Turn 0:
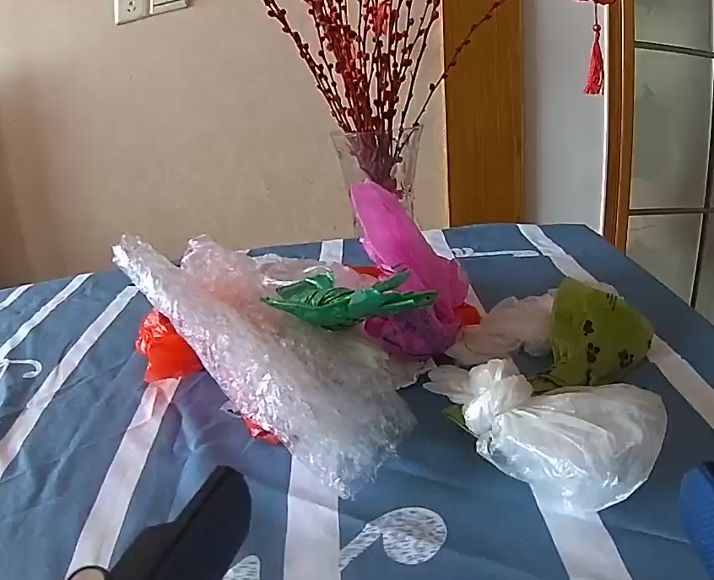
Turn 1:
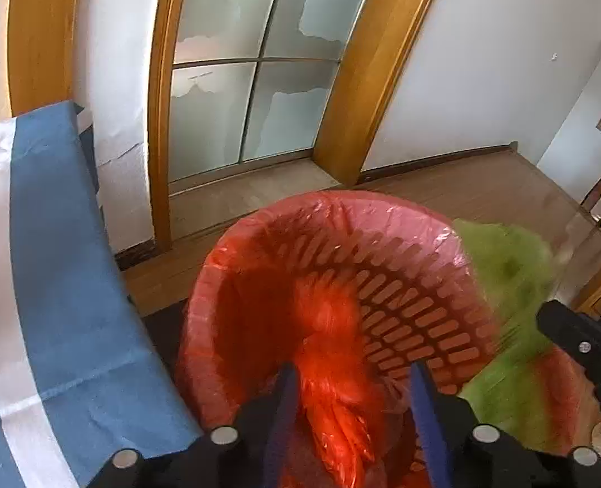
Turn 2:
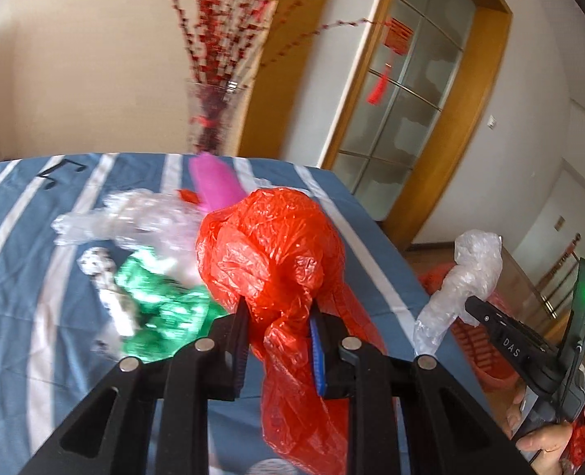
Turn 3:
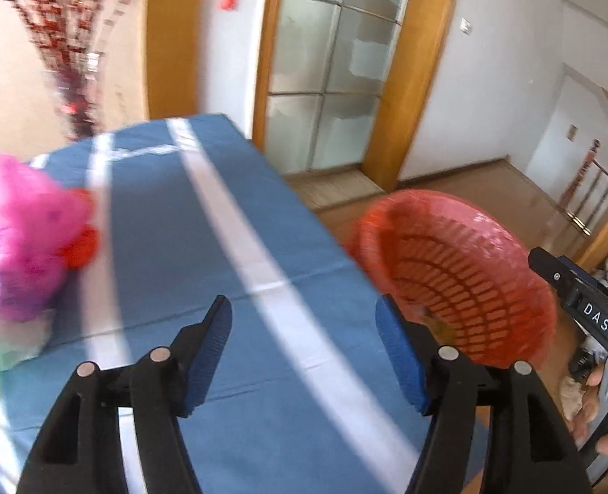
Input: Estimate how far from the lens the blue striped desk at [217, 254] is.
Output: 21.9 centimeters
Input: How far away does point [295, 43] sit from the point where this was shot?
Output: 100.1 centimeters
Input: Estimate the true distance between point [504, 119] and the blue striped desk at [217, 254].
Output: 310.8 centimeters
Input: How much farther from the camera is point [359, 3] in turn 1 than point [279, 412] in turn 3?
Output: 111.0 centimeters
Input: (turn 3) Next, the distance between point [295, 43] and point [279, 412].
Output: 133.7 centimeters
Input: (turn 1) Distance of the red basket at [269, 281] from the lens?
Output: 24.1 centimeters
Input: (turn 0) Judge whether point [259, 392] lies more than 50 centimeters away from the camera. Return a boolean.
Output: false
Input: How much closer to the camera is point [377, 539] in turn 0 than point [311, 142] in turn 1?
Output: 153.8 centimeters
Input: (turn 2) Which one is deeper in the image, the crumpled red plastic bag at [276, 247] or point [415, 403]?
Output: the crumpled red plastic bag at [276, 247]
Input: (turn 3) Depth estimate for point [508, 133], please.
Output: 233.6 centimeters
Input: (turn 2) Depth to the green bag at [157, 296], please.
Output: 17.6 centimeters
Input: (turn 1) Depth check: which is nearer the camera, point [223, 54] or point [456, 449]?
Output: point [456, 449]
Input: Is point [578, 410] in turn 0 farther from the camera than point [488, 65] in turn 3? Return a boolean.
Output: false
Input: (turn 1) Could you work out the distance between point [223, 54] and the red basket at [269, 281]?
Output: 116.9 centimeters
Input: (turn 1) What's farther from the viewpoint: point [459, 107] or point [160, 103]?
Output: point [459, 107]
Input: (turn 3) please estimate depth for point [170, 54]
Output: 56.3 centimeters
